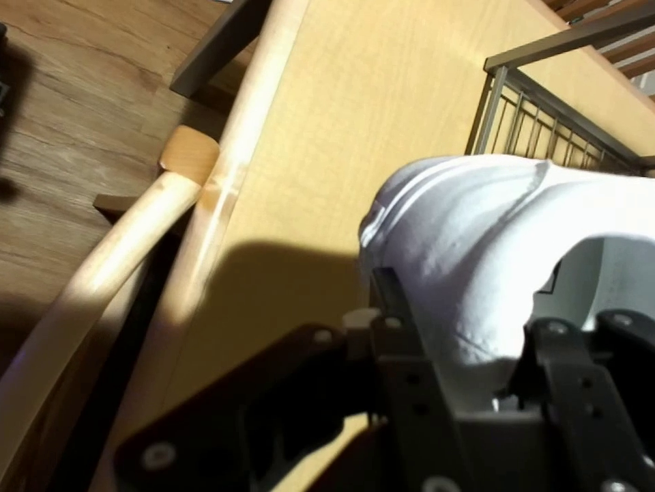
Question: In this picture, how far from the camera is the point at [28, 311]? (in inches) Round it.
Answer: approx. 39 inches

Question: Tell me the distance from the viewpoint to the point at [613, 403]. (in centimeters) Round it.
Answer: approx. 9 centimeters

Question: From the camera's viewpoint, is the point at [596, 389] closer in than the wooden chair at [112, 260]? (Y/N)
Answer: Y

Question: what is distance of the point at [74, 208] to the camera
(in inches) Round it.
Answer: approx. 40 inches

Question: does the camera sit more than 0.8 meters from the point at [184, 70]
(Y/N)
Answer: Y

